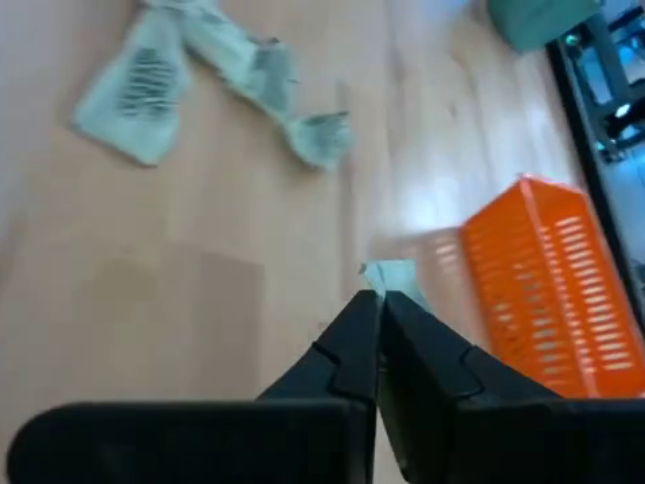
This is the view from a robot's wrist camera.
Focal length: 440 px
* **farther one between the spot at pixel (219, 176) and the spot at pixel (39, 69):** the spot at pixel (219, 176)
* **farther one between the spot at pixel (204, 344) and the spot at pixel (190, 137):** the spot at pixel (190, 137)
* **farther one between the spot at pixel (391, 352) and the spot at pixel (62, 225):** the spot at pixel (62, 225)
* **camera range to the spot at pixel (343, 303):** 8.4 in
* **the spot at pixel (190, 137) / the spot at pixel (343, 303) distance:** 4.0 in
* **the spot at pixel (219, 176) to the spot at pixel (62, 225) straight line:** 2.5 in
